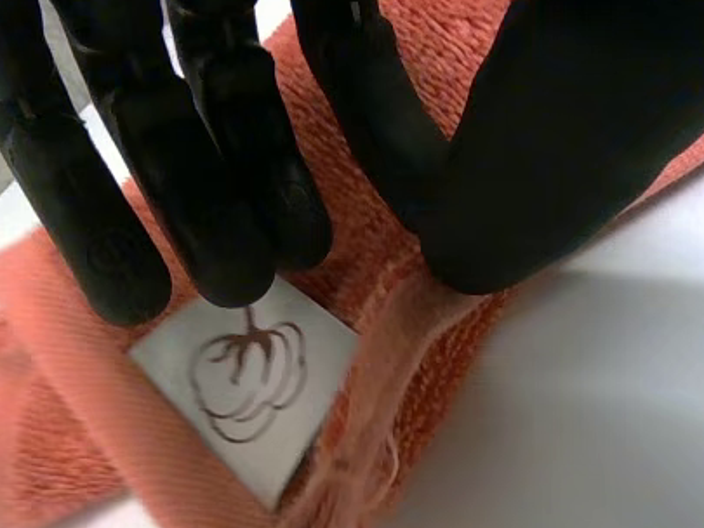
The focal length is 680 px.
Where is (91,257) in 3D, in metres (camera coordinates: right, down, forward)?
(-0.045, -0.001, 0.116)

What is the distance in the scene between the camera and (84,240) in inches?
4.57

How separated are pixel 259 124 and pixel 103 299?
4.7cm

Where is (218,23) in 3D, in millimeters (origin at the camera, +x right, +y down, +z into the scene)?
(-27, -48, 138)

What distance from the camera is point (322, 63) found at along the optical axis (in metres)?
0.151

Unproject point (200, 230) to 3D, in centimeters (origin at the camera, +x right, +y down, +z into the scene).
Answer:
(-2.7, -0.6, 12.3)

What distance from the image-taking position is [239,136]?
0.138m

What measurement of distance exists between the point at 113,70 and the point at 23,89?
0.017 m

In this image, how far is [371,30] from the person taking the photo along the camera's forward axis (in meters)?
0.149

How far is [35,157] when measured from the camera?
4.59 inches

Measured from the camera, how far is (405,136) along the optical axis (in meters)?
0.144

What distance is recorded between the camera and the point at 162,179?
0.124m

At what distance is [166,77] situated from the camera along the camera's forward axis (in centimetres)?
12.8

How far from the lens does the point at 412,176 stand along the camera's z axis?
0.464 ft
